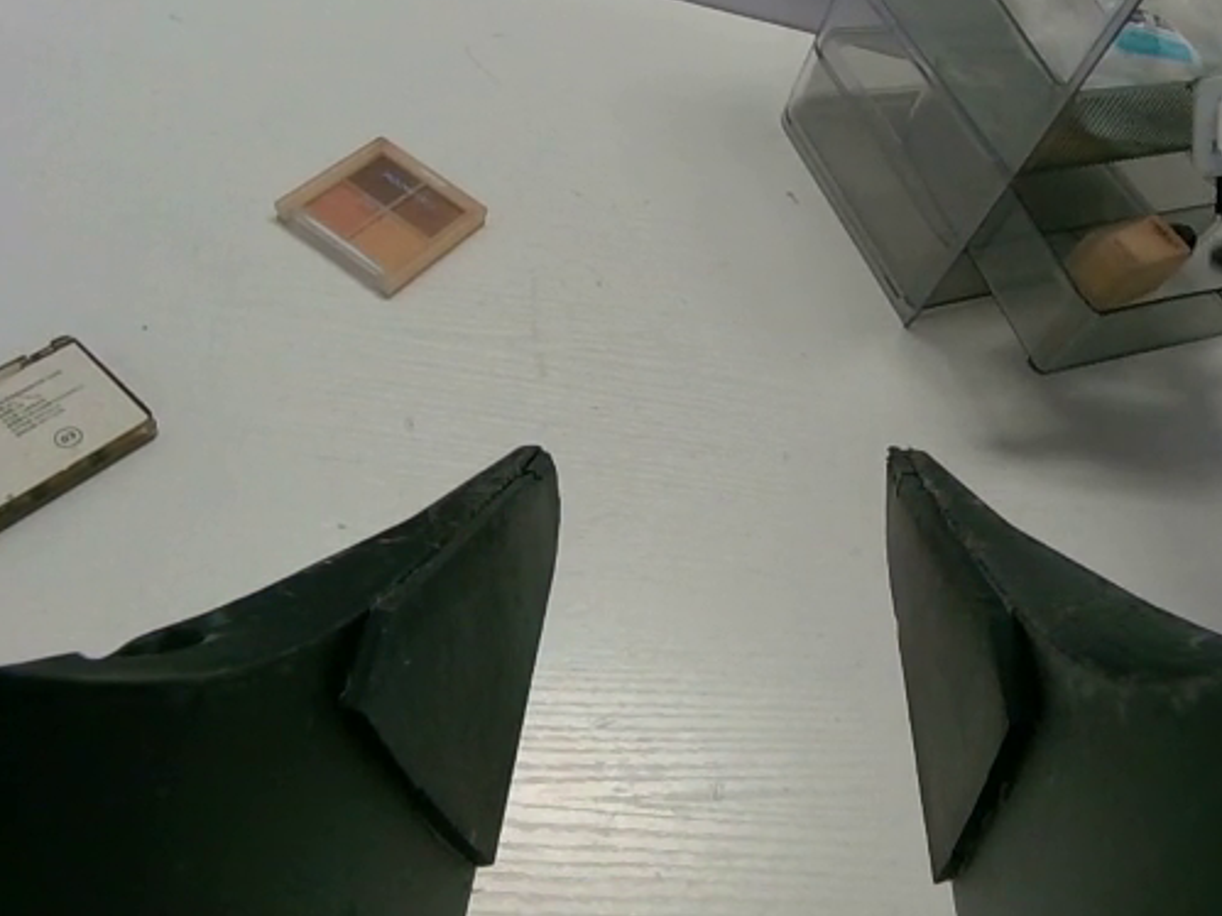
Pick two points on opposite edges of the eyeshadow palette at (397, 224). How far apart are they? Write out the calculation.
Physical size ≈ 7.0 cm
Edge pixels: (326, 172), (441, 256)
Size in the image = √((441 − 326)² + (256 − 172)²) = 142 px
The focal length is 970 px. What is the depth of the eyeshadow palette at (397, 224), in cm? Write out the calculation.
Distance from the camera = focal length × physical size / size in the image = 970 × 7.0 / 142 = 47.8 cm
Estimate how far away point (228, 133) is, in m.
0.458
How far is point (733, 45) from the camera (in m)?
0.630
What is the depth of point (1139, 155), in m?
0.499
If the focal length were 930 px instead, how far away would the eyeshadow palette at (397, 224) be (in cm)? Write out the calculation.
Distance from the camera = focal length × physical size / size in the image = 930 × 7.0 / 142 = 45.8 cm
